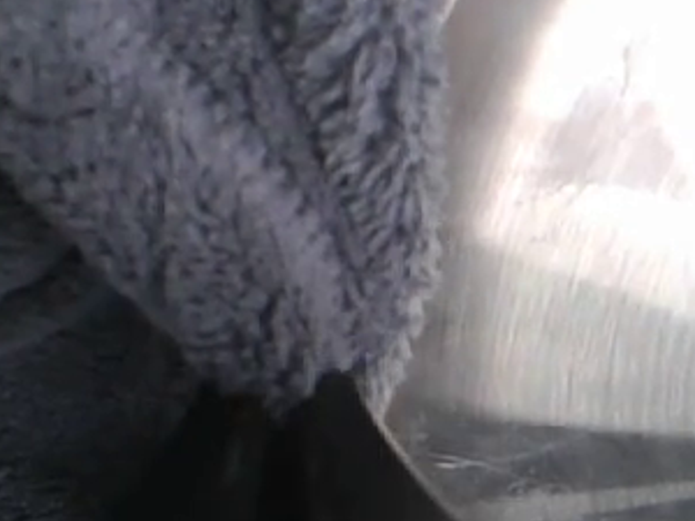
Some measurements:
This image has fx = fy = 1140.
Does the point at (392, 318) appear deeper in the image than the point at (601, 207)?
No
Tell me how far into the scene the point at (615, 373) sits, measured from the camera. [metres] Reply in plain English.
About 0.162 m from the camera.
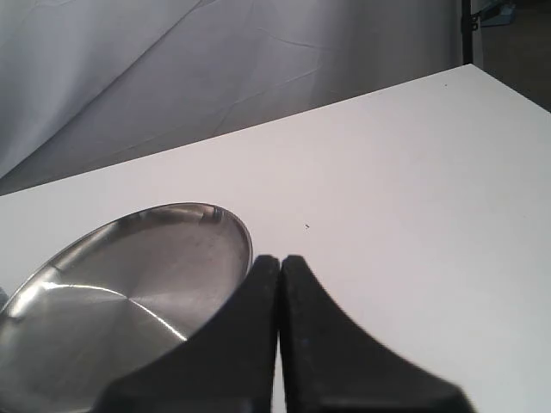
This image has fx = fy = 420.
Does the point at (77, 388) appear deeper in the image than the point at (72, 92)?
No
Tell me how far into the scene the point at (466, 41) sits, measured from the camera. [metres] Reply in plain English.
About 1.029 m from the camera.
